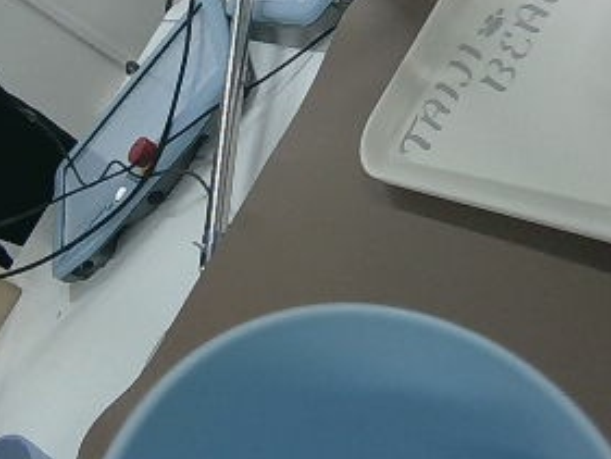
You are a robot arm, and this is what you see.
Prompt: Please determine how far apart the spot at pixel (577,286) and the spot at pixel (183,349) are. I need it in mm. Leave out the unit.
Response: 259

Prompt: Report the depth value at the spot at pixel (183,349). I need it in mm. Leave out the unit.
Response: 563

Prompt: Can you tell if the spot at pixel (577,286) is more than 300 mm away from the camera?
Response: yes

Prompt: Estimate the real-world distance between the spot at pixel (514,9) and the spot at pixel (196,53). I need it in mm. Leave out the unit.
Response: 564

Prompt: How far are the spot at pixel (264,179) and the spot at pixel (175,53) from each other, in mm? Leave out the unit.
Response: 493

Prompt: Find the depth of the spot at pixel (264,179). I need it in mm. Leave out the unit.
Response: 589

